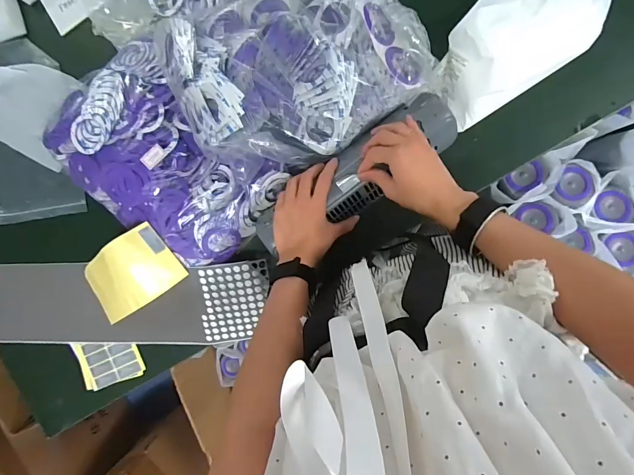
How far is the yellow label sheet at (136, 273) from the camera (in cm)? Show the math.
Endpoints: (94, 295), (169, 248)
Real size ≈ 13.9 cm
Size in the image = sqrt((169 - 94)^2 + (295 - 248)^2) = 89 px
Focal length ≈ 350 px
Depth = focal length * real size / size in the image = 350 * 13.9 / 89 = 54.7 cm
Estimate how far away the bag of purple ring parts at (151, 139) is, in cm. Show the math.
Endpoints: (85, 83), (249, 239)
Real size ≈ 35.3 cm
Size in the image = sqrt((249 - 85)^2 + (239 - 83)^2) = 226 px
Depth = focal length * real size / size in the image = 350 * 35.3 / 226 = 54.7 cm
